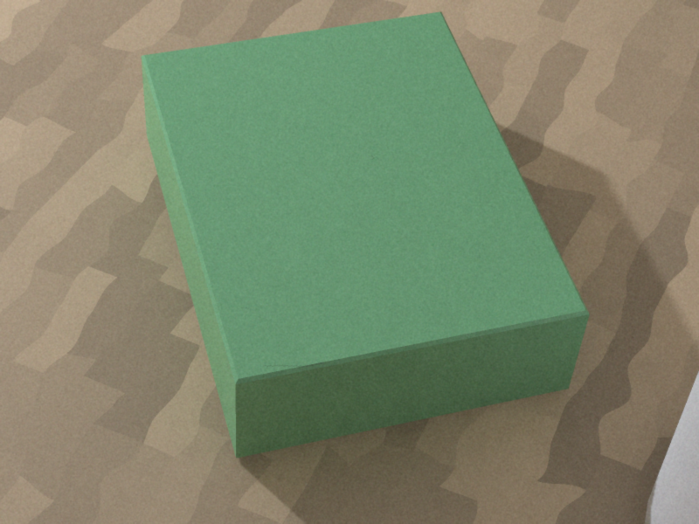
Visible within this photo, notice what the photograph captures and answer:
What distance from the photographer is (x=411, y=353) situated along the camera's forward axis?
13.34 inches

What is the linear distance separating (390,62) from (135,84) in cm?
8.1

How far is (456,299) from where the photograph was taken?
34.7 centimetres

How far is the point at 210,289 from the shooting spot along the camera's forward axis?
345mm

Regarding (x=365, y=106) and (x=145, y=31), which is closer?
(x=365, y=106)

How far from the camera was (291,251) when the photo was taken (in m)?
0.354

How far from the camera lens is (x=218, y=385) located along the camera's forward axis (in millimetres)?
361

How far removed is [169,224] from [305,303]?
7.0 cm

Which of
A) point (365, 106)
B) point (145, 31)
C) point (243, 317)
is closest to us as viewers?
point (243, 317)

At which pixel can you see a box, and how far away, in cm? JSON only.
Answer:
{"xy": [355, 232], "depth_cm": 35.9}

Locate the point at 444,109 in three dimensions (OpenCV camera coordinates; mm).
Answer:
(25, -40, 388)

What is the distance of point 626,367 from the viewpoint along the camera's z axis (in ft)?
1.234

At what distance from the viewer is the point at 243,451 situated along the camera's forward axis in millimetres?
350

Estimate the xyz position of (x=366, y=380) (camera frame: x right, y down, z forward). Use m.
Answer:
(0.004, 0.027, 0.342)

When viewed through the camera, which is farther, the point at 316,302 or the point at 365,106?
the point at 365,106

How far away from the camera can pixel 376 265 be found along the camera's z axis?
0.352 m

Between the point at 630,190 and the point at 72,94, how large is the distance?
0.162m

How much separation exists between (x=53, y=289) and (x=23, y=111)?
0.221 ft
